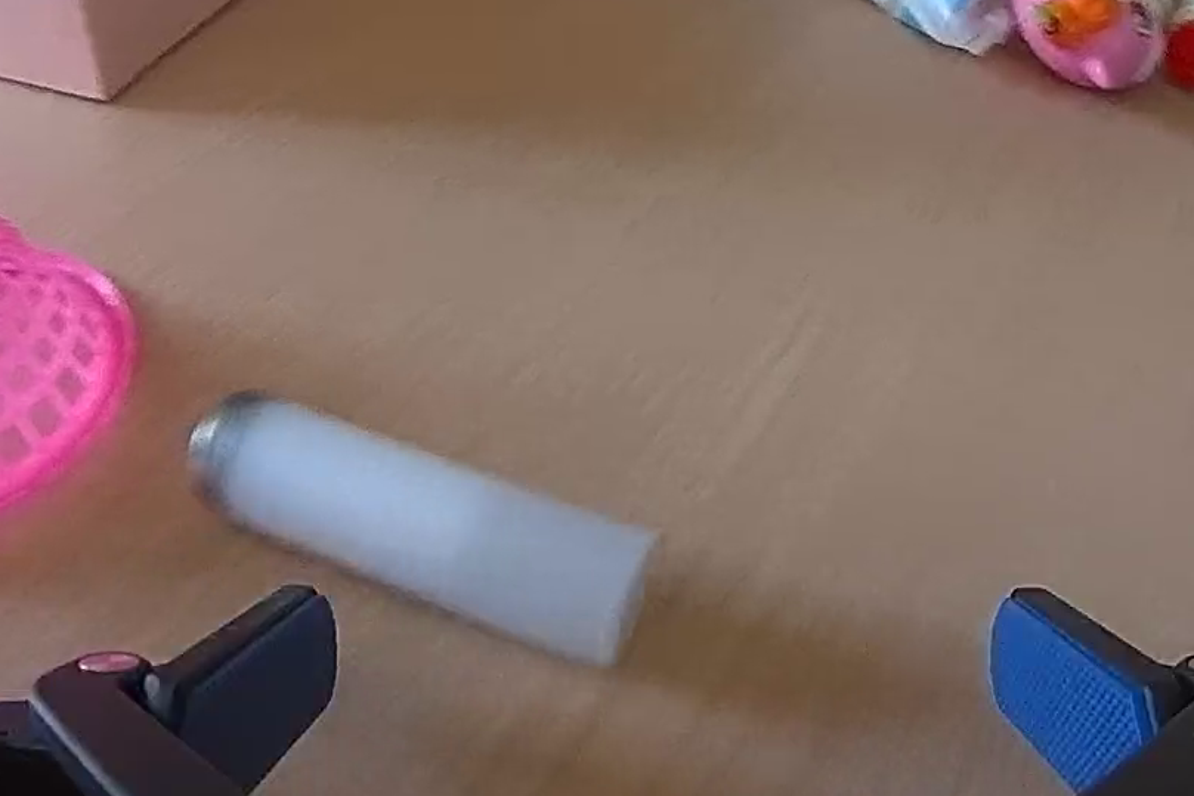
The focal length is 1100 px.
If a robot asked for the item further right, in the camera's view, chose wrongly, which did it take, the pink duck toy or the white tube?
the white tube

If the image is rotated 180 degrees, which side of the white tube does the pink duck toy end up on: left or right?
left

Which of the white tube or the pink duck toy could a straight wire from the camera reach only using the longer length?
the pink duck toy

